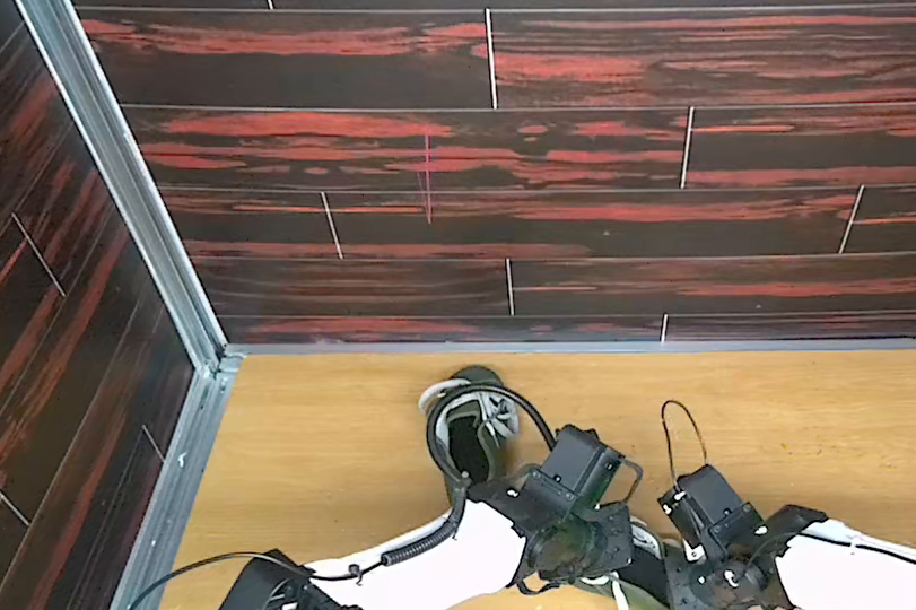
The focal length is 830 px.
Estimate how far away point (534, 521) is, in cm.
66.3
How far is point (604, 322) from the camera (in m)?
1.217
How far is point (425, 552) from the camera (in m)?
0.573
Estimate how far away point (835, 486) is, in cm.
106.9
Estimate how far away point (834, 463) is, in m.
1.091
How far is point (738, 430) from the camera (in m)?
1.131
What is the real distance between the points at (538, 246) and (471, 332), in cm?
19.9
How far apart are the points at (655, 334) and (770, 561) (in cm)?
63.9
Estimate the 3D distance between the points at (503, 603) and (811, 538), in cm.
44.2
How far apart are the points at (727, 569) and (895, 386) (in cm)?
62.0
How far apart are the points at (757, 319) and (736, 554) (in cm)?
59.9
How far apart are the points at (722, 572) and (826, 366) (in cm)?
60.8
